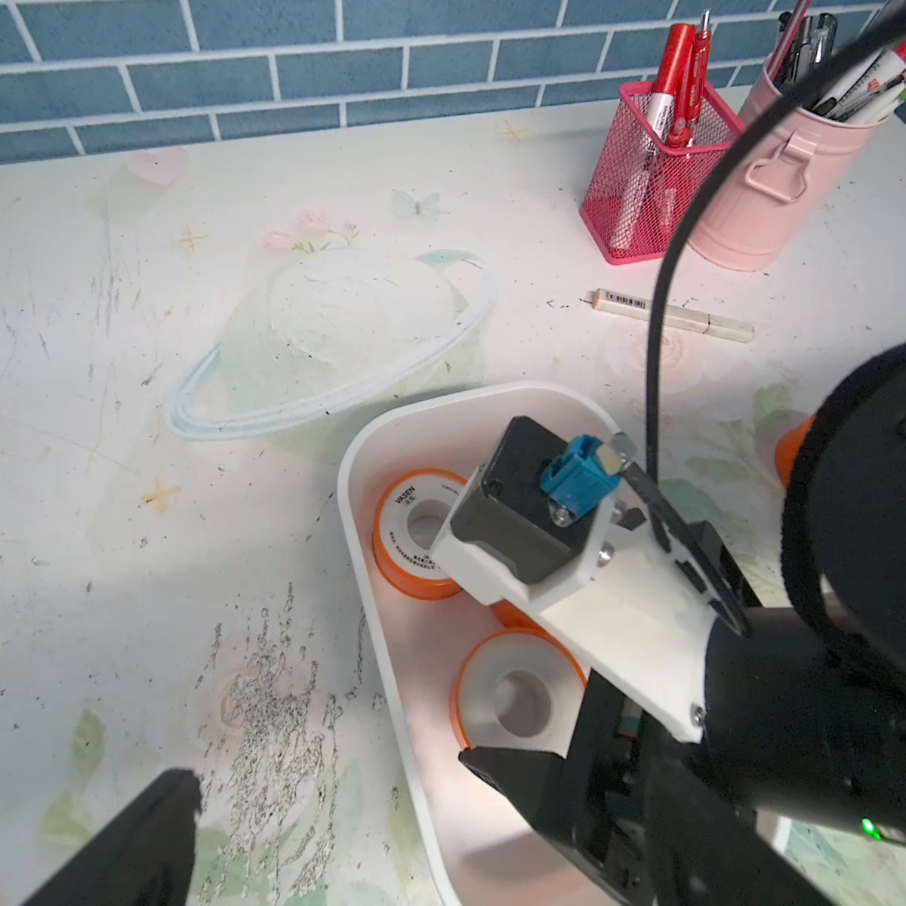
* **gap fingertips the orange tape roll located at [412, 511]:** 0.213 meters
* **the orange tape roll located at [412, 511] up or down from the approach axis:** down
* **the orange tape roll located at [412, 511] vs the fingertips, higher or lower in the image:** higher
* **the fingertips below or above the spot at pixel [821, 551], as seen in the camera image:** below
